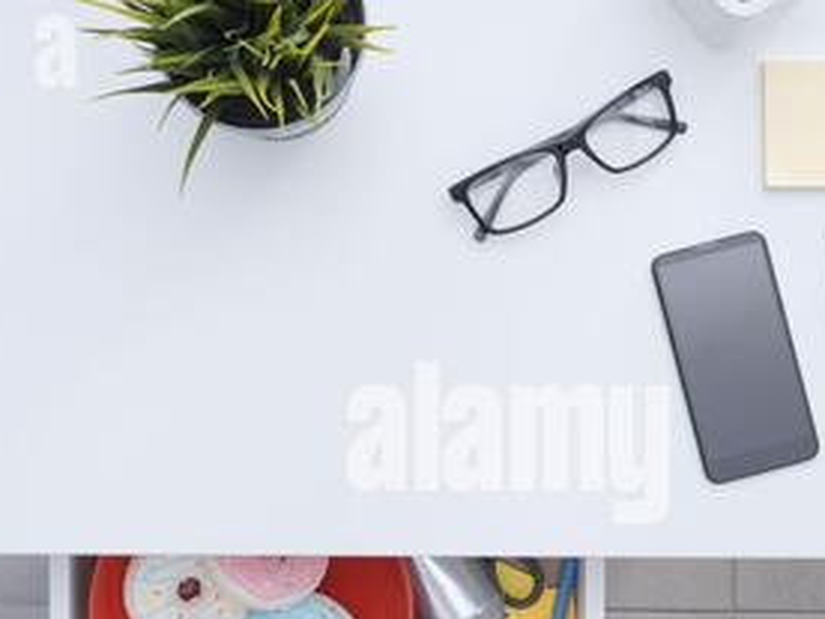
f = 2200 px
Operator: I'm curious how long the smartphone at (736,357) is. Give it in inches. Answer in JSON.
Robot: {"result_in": 5.5}
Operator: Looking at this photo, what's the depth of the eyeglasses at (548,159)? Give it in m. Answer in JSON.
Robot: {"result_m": 1.311}
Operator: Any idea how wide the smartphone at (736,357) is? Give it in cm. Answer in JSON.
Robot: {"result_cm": 6.7}
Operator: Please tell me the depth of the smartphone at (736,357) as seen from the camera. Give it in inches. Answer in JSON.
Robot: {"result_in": 51.5}
